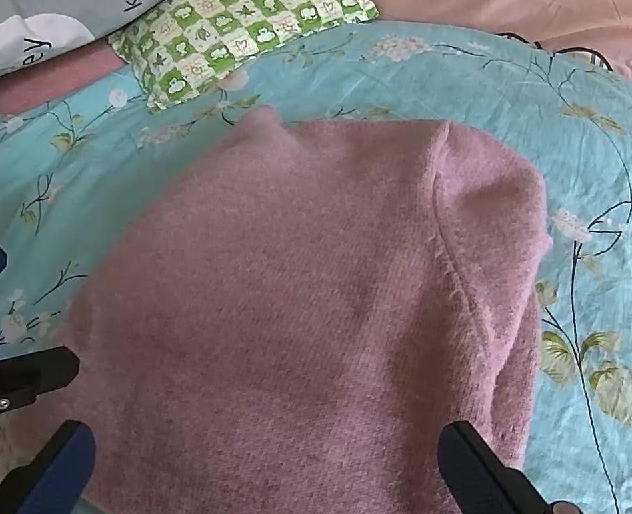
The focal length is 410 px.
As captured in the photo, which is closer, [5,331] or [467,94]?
[5,331]

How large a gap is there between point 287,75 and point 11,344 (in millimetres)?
413

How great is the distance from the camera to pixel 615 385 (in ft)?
0.57

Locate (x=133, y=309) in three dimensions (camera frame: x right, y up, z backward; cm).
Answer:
(-8.1, -2.2, -17.0)

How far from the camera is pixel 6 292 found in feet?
0.88

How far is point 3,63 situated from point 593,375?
61.6 centimetres

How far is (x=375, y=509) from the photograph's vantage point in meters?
0.11

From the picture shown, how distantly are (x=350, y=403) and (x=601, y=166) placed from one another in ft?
1.02

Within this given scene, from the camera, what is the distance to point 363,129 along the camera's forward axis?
28.9 centimetres

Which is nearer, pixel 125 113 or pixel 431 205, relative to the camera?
pixel 431 205

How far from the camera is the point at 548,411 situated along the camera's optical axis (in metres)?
0.17

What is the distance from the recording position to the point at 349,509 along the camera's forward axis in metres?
0.11

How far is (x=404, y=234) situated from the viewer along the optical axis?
18.5 centimetres

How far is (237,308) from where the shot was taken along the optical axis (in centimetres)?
16.3

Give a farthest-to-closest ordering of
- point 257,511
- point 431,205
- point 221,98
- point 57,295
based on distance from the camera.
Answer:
point 221,98
point 57,295
point 431,205
point 257,511

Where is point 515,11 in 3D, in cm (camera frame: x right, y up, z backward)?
(26.1, 32.0, -41.7)

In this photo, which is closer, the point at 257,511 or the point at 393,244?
the point at 257,511

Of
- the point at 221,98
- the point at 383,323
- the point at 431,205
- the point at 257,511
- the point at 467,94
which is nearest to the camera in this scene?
the point at 257,511

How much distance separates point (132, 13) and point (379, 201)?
0.50 m

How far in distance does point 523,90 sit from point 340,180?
0.28m

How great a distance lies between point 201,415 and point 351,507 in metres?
0.06

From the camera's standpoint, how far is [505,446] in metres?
0.13

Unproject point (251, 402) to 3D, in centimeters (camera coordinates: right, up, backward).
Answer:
(-2.2, -5.0, -13.5)
